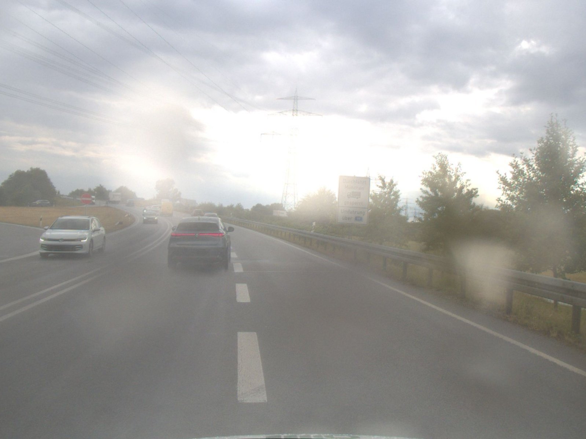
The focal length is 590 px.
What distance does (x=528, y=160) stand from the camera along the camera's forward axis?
58.3 feet

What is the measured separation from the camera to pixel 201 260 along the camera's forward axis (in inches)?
626

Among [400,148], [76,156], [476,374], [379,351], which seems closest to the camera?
[476,374]

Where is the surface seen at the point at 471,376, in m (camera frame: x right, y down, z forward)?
(1.78, 1.50, 5.96)

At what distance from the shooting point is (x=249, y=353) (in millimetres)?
6765

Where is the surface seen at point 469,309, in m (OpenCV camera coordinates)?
(3.04, 1.49, 10.28)

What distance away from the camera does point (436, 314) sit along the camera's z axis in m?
9.82

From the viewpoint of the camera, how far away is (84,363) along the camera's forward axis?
631 centimetres

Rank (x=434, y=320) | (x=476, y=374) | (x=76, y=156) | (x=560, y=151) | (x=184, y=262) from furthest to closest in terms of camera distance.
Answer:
(x=76, y=156), (x=560, y=151), (x=184, y=262), (x=434, y=320), (x=476, y=374)

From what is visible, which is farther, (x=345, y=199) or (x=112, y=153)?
(x=112, y=153)

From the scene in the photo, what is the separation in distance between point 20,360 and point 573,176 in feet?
55.3

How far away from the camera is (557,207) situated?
17.7 m

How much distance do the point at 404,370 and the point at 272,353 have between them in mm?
1512

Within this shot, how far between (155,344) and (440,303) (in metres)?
5.81

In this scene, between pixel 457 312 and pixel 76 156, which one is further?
pixel 76 156

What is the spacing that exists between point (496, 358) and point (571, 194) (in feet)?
41.2

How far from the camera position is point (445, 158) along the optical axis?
1124 inches

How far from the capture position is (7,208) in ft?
128

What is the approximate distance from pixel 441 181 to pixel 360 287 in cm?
1667

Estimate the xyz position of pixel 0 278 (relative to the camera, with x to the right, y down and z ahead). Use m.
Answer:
(-7.08, 1.38, 14.19)

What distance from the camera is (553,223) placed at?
17.2 m

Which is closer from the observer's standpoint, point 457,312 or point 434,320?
point 434,320

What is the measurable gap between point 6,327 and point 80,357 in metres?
2.28
